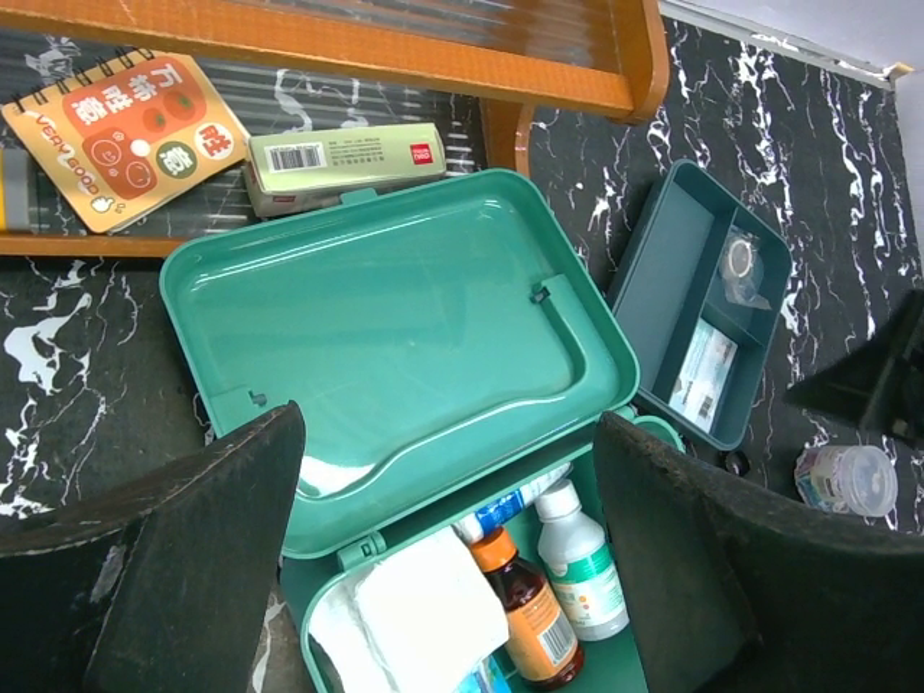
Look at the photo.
- Is 'go left' good advice for getting the gripper to the notebook, judging by the camera view?
= yes
- In a mirrored, selfie-style preview of this shot, which way from the white bottle at (572,542) is the notebook: right or left?
= right
- If you crop this photo from the top edge downward, is the notebook the last of the two to be cut away, compared with the brown bottle at (543,648)?
= no
